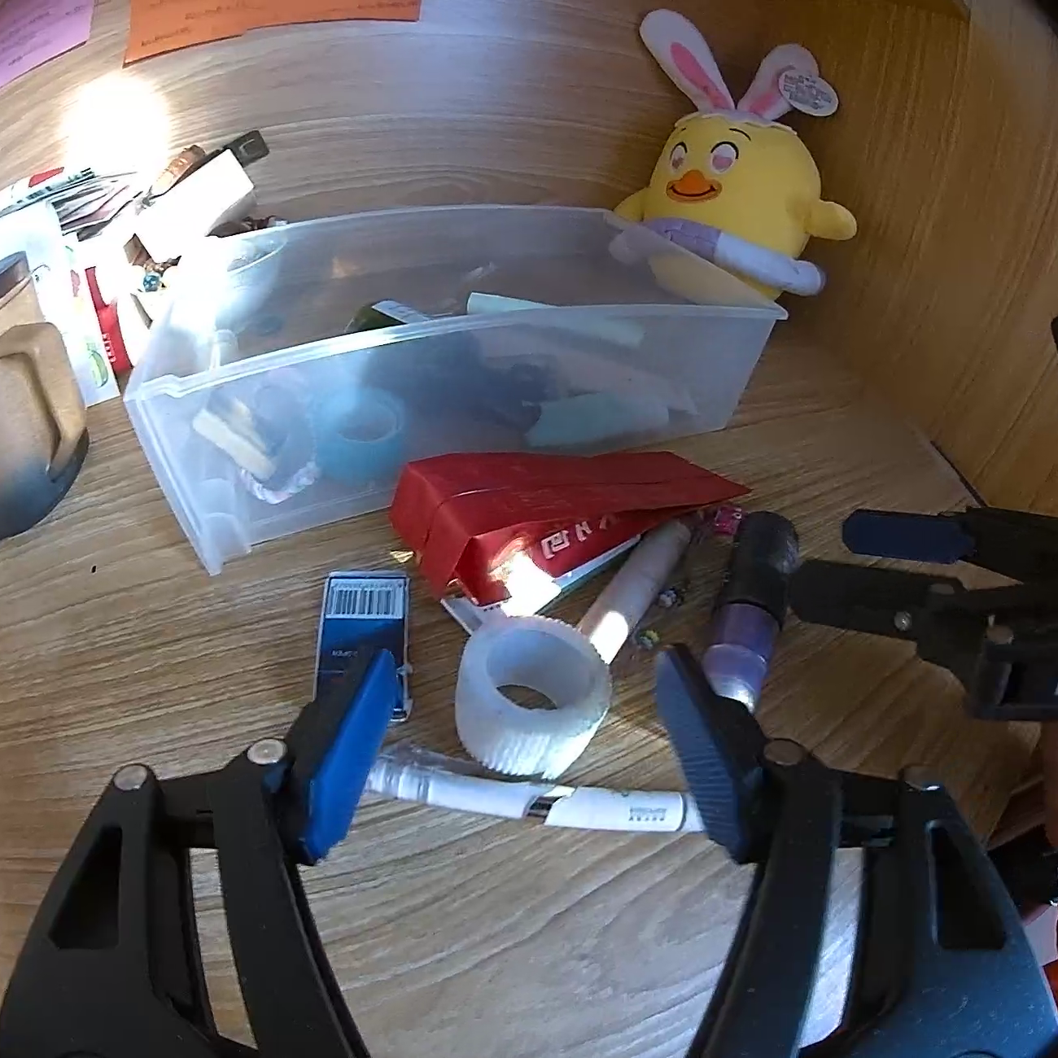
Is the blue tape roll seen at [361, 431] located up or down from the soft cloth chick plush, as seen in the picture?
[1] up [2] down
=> 2
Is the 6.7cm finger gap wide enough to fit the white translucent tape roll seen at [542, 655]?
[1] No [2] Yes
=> 2
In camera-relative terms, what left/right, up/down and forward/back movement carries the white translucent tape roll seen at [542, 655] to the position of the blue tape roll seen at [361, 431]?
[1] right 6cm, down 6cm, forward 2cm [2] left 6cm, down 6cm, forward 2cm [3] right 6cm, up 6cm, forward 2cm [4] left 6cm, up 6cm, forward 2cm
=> 4
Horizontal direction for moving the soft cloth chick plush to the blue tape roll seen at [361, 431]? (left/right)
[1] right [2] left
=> 2
